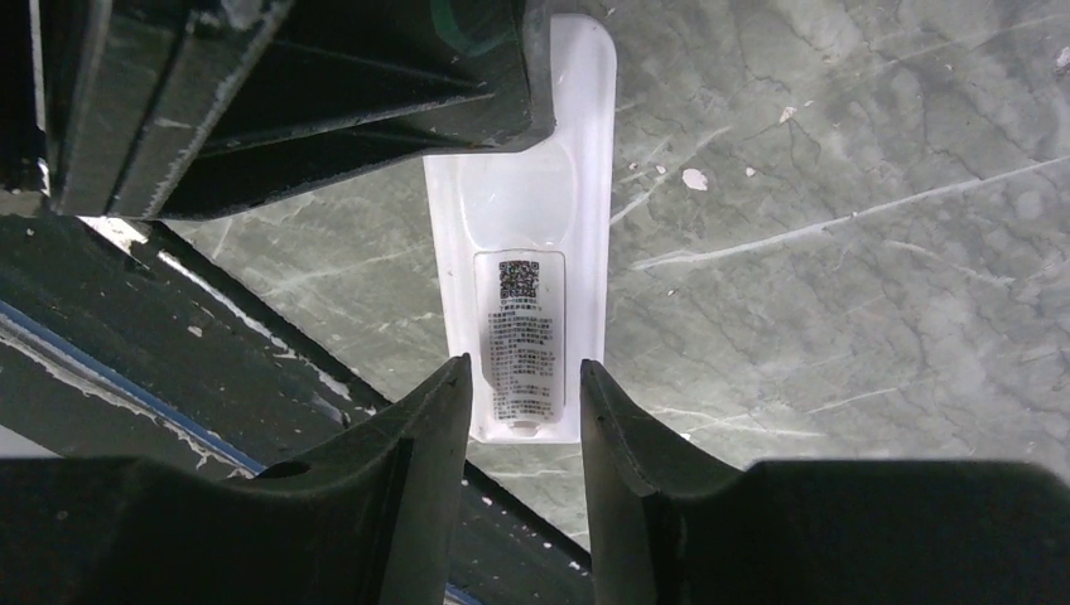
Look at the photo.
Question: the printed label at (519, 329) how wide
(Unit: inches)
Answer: 0.9 in

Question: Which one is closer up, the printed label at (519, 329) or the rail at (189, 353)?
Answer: the printed label

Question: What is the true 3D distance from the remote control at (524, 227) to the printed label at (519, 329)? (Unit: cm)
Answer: 2.9 cm

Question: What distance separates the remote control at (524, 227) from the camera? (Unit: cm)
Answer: 14.2 cm

